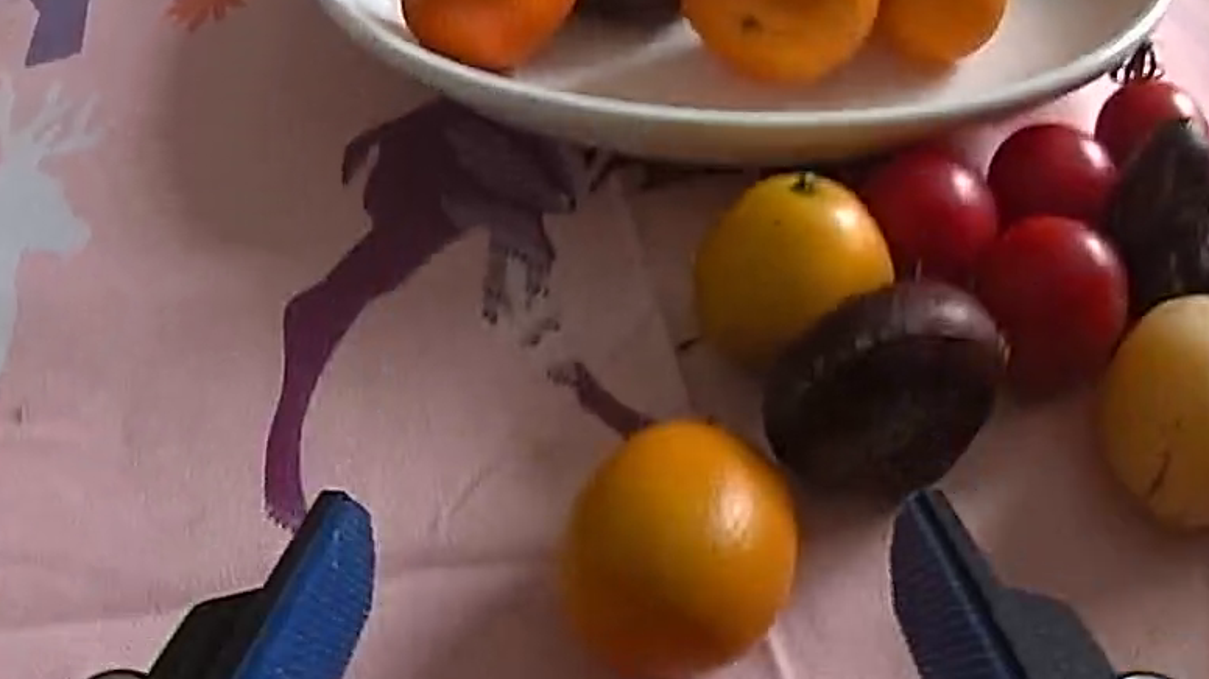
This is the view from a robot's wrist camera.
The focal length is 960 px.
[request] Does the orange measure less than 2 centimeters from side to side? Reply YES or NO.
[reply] NO
